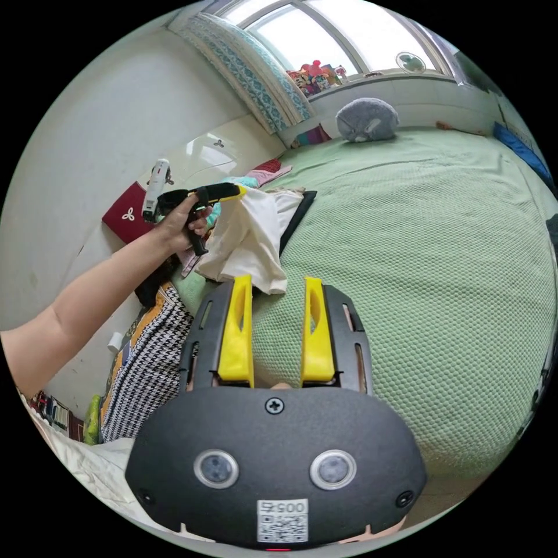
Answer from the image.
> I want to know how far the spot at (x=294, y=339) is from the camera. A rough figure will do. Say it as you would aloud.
twenty-four centimetres
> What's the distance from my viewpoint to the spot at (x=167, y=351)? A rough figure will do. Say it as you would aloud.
fifty-eight centimetres
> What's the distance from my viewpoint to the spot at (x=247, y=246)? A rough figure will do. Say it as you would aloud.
thirty-five centimetres
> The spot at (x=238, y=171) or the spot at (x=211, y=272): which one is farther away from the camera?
the spot at (x=238, y=171)
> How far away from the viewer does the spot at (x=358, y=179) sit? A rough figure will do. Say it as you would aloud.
forty-two centimetres
